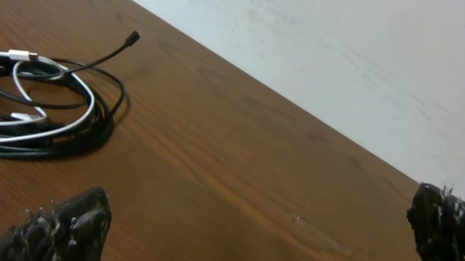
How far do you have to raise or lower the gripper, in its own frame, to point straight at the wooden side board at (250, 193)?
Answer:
0.167 meters down
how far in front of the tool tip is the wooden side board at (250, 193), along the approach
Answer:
0.207 meters
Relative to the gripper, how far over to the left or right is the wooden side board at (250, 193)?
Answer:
0.008 meters left
